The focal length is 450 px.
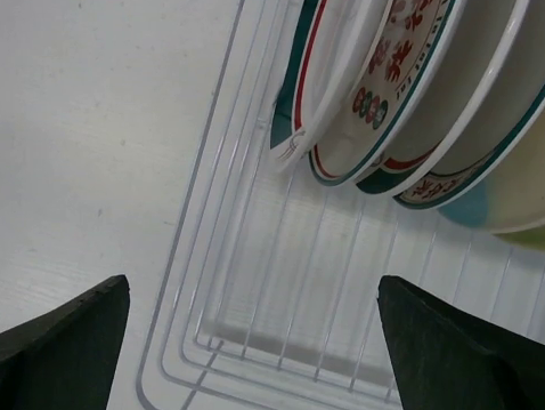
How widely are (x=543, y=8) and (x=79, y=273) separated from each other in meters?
0.376

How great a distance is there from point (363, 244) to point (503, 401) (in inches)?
11.99

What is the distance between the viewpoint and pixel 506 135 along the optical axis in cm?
21.3

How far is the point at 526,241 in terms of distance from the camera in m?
0.269

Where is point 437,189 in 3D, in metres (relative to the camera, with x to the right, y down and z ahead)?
(0.092, -0.009, 0.253)

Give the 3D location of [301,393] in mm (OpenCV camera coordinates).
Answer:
(24, 160, 376)

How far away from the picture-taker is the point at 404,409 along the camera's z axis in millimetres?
125

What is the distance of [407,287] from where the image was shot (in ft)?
0.422

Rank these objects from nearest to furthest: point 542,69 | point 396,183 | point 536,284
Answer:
point 542,69 < point 396,183 < point 536,284

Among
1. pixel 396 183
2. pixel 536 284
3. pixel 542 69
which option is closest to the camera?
pixel 542 69

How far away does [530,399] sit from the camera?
6.7 centimetres

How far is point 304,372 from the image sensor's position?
37.6 cm

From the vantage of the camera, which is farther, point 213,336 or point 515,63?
point 213,336

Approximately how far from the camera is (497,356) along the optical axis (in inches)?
3.11

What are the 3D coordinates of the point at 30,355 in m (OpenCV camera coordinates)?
(-0.046, 0.029, 0.083)

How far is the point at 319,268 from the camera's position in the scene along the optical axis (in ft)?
1.241

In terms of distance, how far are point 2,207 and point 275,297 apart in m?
0.258

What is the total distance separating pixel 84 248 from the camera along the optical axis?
390 mm

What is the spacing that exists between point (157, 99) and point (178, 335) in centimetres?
20.5

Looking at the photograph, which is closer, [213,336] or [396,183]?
[396,183]

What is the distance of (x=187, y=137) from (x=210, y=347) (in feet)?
0.597

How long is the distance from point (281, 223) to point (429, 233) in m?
0.123

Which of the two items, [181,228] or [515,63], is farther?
[181,228]
